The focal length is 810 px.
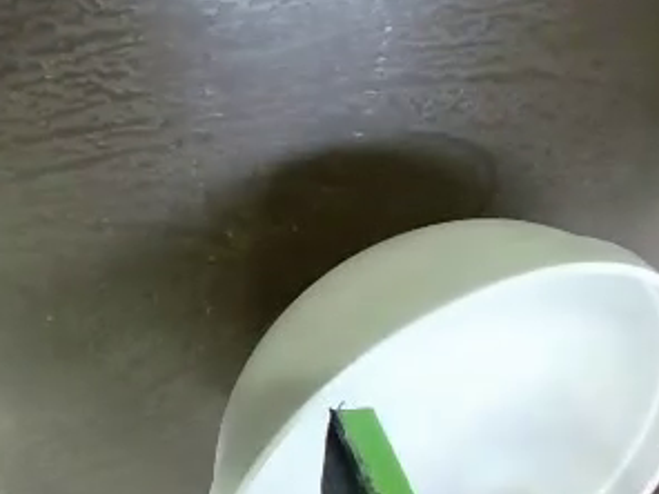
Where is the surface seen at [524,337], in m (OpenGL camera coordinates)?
(0.046, -0.021, -0.186)

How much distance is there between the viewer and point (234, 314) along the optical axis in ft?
0.601

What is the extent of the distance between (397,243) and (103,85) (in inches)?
2.57

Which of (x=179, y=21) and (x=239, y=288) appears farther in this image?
(x=239, y=288)

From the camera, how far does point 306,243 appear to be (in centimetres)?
18.1

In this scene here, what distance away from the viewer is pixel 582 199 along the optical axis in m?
0.205

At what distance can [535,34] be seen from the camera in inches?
6.90

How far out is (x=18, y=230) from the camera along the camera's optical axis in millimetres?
154

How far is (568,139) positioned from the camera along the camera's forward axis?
194mm

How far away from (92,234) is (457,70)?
0.085 metres

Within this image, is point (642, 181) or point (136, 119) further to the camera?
point (642, 181)

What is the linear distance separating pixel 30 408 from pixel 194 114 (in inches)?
3.12

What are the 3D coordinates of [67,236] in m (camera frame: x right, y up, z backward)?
(-0.053, 0.002, -0.158)

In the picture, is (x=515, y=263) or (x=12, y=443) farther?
(x=12, y=443)

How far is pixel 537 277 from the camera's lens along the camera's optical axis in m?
0.141

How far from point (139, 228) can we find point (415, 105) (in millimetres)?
64

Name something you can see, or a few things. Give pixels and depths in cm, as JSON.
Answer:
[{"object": "white bowl", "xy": [513, 399], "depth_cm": 19.4}]

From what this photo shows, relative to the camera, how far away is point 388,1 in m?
0.158
